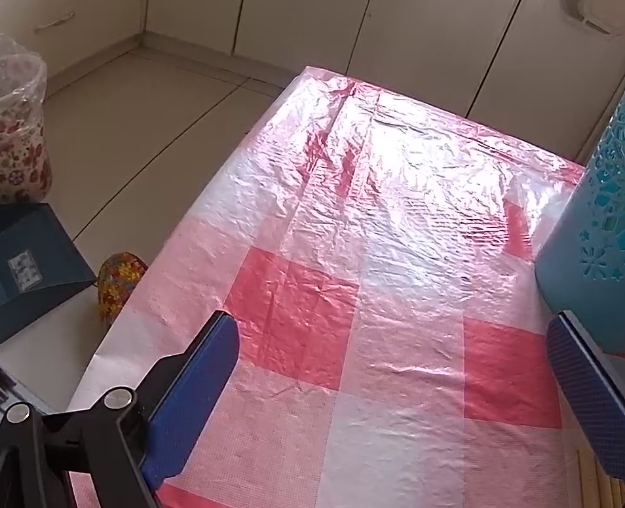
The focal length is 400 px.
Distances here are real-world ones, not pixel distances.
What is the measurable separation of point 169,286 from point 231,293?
2.7 cm

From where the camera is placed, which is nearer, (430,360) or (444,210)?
(430,360)

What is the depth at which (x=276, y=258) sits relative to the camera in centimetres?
18.9

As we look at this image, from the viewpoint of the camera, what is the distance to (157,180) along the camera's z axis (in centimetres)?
83.8

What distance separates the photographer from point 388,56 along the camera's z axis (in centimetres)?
99.4

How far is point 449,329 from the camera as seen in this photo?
0.183m

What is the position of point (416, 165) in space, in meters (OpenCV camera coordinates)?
(0.071, -0.061, 0.268)

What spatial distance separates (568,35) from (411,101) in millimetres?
822

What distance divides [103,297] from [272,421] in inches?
21.12

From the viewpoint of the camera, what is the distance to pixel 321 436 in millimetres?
139

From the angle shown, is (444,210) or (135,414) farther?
(444,210)

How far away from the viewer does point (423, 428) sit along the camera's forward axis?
0.147 m

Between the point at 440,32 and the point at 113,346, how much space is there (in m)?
1.052

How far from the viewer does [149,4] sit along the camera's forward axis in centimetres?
108.0

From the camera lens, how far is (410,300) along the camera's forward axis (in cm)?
19.1

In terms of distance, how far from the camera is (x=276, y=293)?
178 millimetres

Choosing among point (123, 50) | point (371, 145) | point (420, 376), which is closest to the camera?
point (420, 376)

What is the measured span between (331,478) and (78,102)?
117.3 centimetres

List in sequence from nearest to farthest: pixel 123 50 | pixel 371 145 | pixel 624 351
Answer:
pixel 624 351 → pixel 371 145 → pixel 123 50

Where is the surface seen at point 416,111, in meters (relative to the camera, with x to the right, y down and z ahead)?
(0.088, -0.122, 0.322)

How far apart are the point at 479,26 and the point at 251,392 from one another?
3.419 feet

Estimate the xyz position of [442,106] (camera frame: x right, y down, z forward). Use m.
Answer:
(0.361, -0.417, 1.044)

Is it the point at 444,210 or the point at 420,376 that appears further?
the point at 444,210
